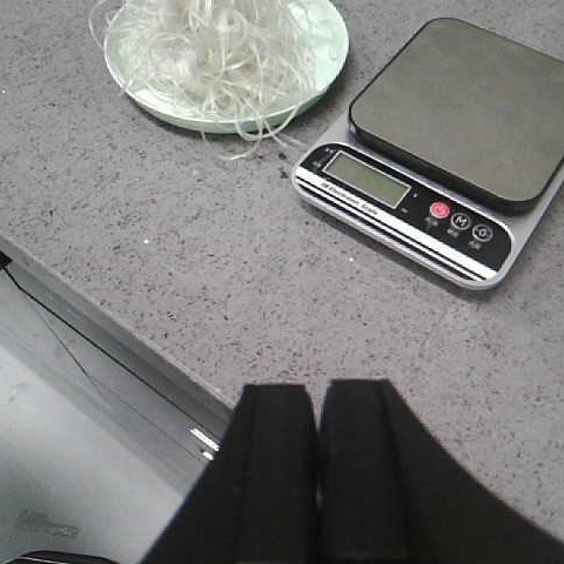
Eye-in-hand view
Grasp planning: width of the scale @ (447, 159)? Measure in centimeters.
In reality, the scale @ (447, 159) is 14.2 centimeters wide.
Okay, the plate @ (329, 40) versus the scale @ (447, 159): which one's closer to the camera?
Looking at the plate @ (329, 40) and the scale @ (447, 159), the camera sits closer to the scale.
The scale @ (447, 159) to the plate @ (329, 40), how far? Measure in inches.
Measured point to point, the scale @ (447, 159) and the plate @ (329, 40) are 6.5 inches apart.
